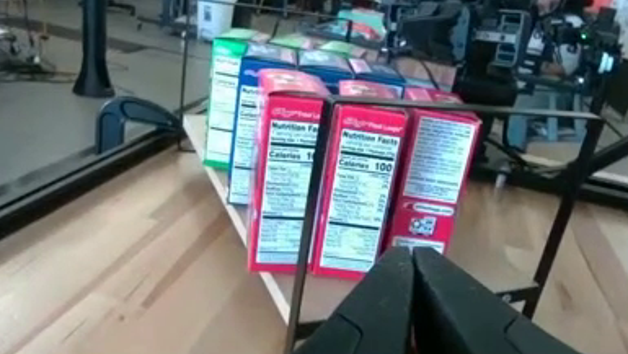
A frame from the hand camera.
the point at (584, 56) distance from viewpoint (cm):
162.5
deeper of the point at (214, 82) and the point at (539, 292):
point at (214, 82)
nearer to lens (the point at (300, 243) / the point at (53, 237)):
point at (300, 243)
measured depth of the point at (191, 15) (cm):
492.6
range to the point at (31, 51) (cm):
439.6
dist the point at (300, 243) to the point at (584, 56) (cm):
162.6
